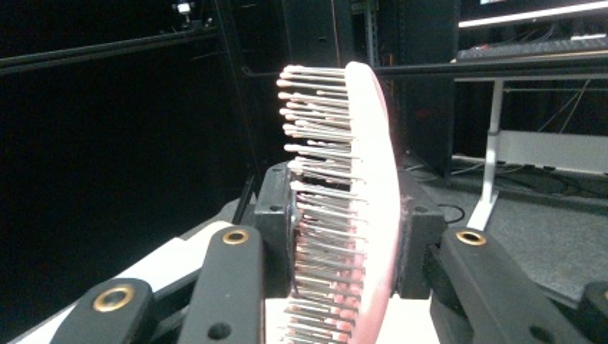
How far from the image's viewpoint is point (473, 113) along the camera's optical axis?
5.286 feet

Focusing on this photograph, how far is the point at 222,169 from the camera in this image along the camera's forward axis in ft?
4.95

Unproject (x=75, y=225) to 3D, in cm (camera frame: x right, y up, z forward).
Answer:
(-75.5, -17.9, 102.3)

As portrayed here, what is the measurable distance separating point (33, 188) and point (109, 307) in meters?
1.15

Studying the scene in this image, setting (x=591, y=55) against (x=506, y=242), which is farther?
(x=506, y=242)

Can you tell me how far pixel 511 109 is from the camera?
4.849 ft

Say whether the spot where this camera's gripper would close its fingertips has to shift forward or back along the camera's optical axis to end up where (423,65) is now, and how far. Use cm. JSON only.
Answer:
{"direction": "forward", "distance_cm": 80.0}

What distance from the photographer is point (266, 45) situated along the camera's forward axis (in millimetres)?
1335

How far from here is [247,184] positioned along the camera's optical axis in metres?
1.60

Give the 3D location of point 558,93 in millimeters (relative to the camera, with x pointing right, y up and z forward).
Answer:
(1121, 342, 1359)

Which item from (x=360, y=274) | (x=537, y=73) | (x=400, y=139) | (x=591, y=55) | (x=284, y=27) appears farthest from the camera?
(x=400, y=139)

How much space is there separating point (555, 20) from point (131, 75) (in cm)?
153.0

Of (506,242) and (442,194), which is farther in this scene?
(442,194)

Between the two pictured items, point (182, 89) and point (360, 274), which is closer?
point (360, 274)

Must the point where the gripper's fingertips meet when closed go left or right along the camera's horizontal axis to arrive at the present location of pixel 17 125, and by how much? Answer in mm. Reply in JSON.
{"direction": "left", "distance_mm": 809}

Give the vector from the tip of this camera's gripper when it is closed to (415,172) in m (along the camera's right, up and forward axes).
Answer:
(0.688, 0.000, 1.834)

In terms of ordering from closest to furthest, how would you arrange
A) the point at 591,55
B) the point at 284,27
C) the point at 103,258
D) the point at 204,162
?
the point at 591,55 < the point at 103,258 < the point at 284,27 < the point at 204,162

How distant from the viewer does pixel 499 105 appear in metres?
1.28

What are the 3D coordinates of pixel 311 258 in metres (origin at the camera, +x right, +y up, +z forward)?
(0.002, -0.024, 0.086)

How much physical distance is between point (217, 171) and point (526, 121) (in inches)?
58.58

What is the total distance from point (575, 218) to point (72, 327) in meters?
1.83

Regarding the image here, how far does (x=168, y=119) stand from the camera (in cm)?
122.7

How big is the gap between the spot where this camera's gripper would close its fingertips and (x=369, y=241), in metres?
0.04

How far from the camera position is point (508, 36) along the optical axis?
1.26 meters

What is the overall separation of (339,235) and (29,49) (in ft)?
3.85

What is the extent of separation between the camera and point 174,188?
131.0 centimetres

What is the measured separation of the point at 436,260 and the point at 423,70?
0.94m
